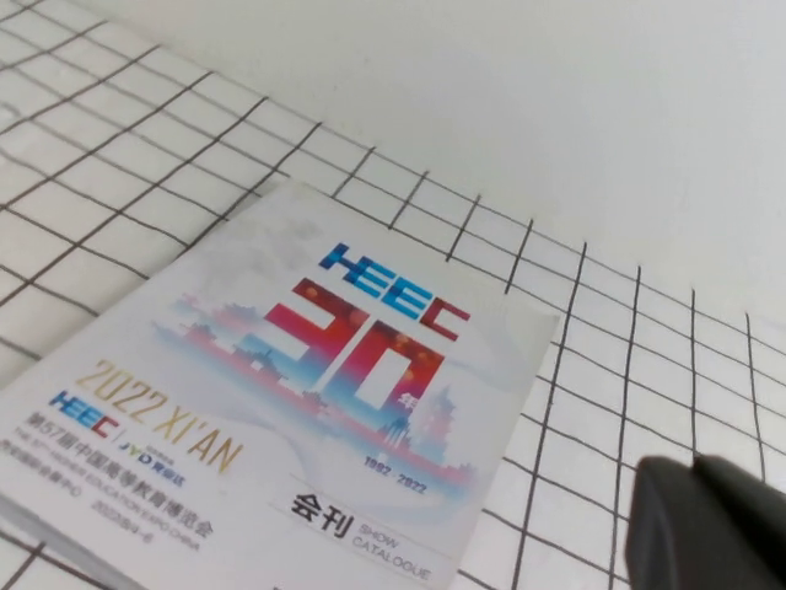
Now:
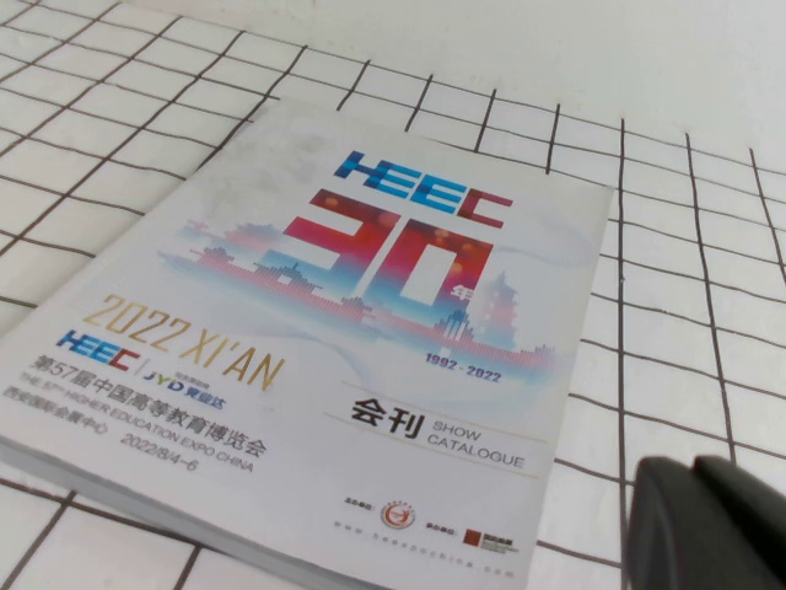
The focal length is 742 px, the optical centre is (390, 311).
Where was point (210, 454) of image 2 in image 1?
[165, 529]
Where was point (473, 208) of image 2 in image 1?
[434, 317]
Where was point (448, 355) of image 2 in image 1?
[385, 461]
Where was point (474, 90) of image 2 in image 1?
[461, 193]
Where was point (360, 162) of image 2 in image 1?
[344, 256]
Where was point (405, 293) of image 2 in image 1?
[359, 394]
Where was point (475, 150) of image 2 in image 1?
[450, 254]
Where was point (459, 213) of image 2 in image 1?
[422, 320]
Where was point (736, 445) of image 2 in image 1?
[614, 577]
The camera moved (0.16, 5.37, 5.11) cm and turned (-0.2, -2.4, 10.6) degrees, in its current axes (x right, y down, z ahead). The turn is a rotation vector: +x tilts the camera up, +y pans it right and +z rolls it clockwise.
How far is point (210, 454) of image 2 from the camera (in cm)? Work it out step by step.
In image 1: (165, 529)
Lens distortion: small
Corrected for the turn = (165, 529) rotated by (0.2, 2.4, -10.6) degrees = (242, 558)
Parallax in y = 558 - 454 = 104 px
Pixels from centre = 558 - 311 = 247 px
Depth = (focal length · move down - pixels from centre · move ahead) / parallax = (742 · 5.37 - 247 · 5.11) / 104 = (3984.54 - 1262.17) / 104 = 2722.37 / 104 = 26.2 cm
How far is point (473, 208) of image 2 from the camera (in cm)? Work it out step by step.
In image 1: (434, 317)
Lens distortion: small
Corrected for the turn = (434, 317) rotated by (0.2, 2.4, -10.6) degrees = (465, 303)
Parallax in y = 303 - 208 = 95 px
Pixels from centre = 303 - 311 = -8 px
Depth = (focal length · move down - pixels from centre · move ahead) / parallax = (742 · 5.37 - (-8) · 5.11) / 95 = (3984.54 - (-40.88)) / 95 = 4025.42 / 95 = 42.4 cm
